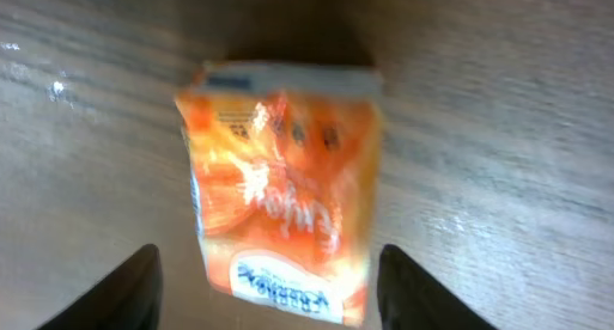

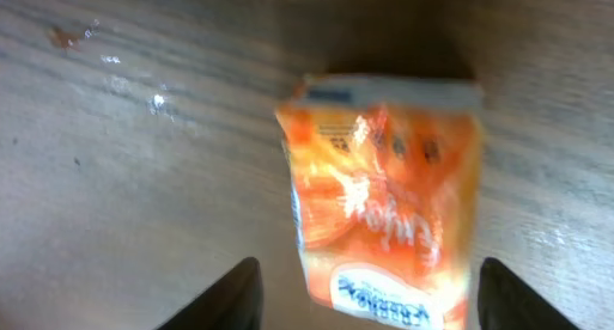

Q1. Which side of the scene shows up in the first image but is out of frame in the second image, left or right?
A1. Right

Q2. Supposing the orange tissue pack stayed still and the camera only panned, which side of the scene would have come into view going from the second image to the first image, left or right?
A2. Right

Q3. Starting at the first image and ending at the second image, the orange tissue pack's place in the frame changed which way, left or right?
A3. Right

